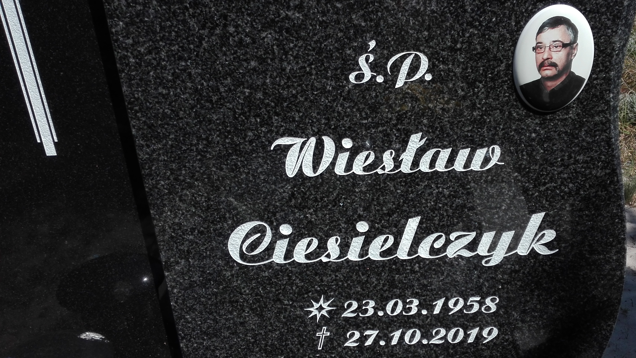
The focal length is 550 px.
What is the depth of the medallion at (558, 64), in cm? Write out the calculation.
Edge pixels: (554, 4), (554, 111)
True span ~ 12.2 cm
Apparent span = 111 - 4 = 107 px
Distance from the camera = focal length * true span / apparent span = 550 * 12.2 / 107 = 62.7 cm
